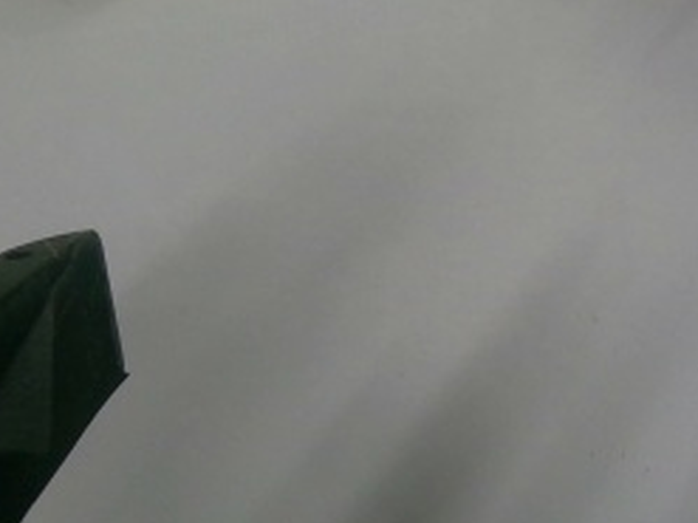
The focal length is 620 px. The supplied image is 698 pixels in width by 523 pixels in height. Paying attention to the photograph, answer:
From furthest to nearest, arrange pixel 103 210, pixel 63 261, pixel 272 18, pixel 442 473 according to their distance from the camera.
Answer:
pixel 272 18
pixel 103 210
pixel 442 473
pixel 63 261

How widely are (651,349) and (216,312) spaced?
0.360 feet

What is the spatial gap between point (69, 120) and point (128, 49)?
27mm

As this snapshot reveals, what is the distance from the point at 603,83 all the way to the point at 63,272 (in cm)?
16.0

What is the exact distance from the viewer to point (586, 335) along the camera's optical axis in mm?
151

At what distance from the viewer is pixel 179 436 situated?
0.144m

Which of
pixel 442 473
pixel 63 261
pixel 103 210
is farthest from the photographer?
pixel 103 210

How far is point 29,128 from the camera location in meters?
0.176

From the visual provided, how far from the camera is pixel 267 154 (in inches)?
6.77

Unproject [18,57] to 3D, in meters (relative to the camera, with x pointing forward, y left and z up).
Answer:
(0.184, 0.094, 0.058)

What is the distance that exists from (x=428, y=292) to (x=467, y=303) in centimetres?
1.0

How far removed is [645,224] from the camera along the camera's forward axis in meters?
0.162

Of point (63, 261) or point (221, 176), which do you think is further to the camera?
point (221, 176)

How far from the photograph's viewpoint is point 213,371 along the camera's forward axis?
0.149 metres

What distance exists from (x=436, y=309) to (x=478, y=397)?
2.4 cm

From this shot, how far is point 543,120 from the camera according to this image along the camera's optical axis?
0.175m

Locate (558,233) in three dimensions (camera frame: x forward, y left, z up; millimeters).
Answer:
(162, -56, 8)

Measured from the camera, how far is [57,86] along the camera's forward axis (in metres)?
0.181

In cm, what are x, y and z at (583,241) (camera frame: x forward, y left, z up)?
(16.1, -6.3, 0.5)

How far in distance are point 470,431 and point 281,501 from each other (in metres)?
0.047

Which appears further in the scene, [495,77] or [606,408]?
[495,77]

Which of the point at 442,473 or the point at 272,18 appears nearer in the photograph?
the point at 442,473

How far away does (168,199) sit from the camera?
16.7 centimetres
